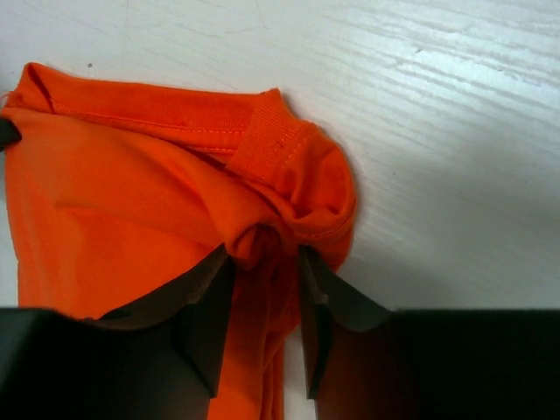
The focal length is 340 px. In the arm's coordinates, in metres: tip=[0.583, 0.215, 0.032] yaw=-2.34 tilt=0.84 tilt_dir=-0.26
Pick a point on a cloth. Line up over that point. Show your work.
Cloth: pixel (133, 177)
Going straight down, the gripper lands at: (265, 253)
Error right in the image ≈ -0.071 m
Error up in the image ≈ 0.030 m
Image right, in the arm's axes = (cos(yaw), sin(yaw)) = (cos(-2.34), sin(-2.34)) = (-0.696, -0.718)
Image up, in the arm's axes = (-sin(yaw), cos(yaw)) = (0.718, -0.696)
Move = error right × image right + error up × image up = -0.071 × (-0.696, -0.718) + 0.030 × (0.718, -0.696) = (0.071, 0.030) m
Goal = tip + move = (0.583, 0.215) + (0.071, 0.030) = (0.654, 0.245) m
Distance to move = √(0.071² + 0.030²) = 0.077 m
Lined up already (within 0.02 m)? 0.077 ≥ 0.02, so no
